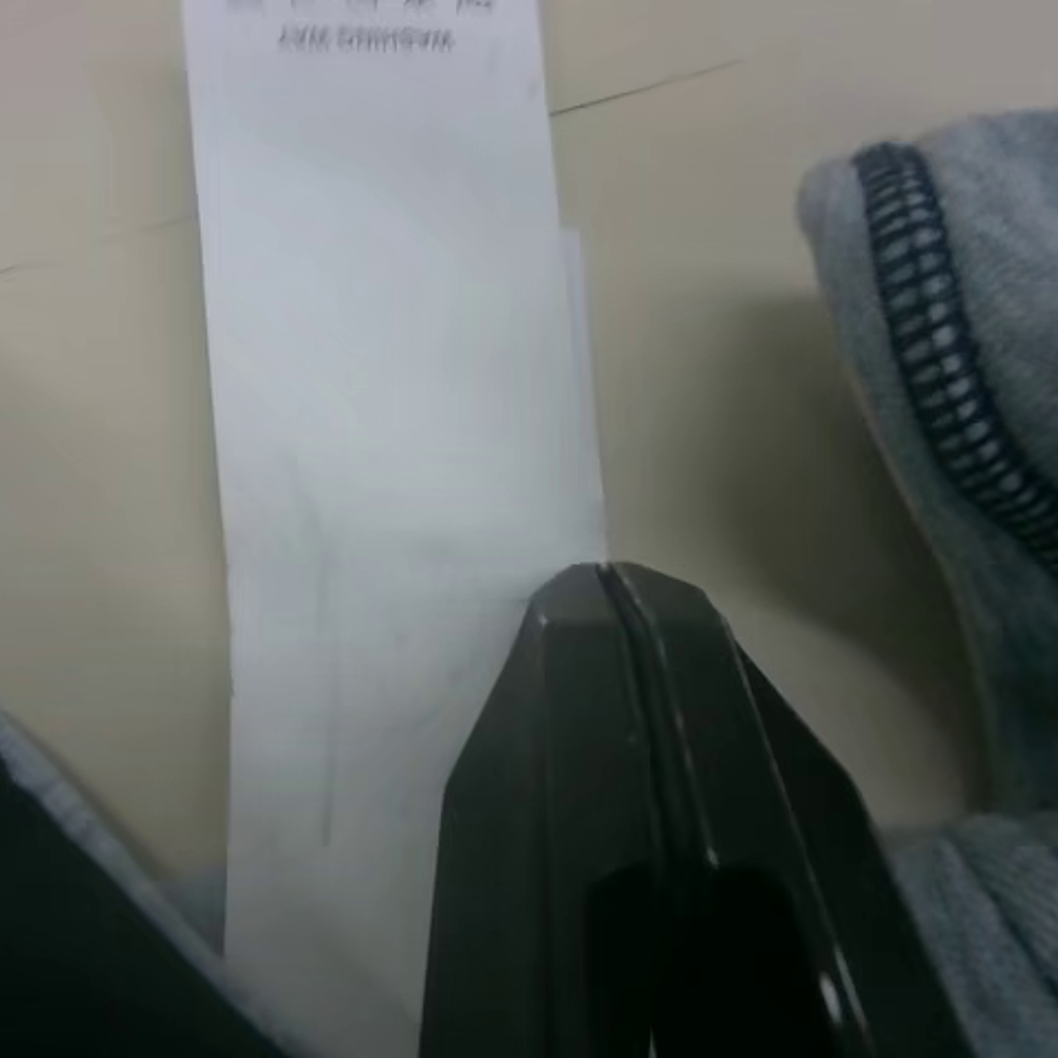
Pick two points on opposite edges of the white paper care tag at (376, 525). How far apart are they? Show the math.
Physical size ≈ 4.3 cm
Endpoints: (226, 532), (600, 515)
Size in the image = √((600 − 226)² + (532 − 515)²) = 374 px
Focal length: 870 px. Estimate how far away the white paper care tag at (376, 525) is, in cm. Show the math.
Depth = focal length × physical size ÷ size in the image = 870 × 4.3 ÷ 374 = 10.0 cm
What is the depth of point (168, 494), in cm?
10.3
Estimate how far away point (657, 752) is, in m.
0.062
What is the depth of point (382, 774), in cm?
8.9
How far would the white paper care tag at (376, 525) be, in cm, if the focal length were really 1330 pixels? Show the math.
Depth = focal length × physical size ÷ size in the image = 1330 × 4.3 ÷ 374 = 15.3 cm
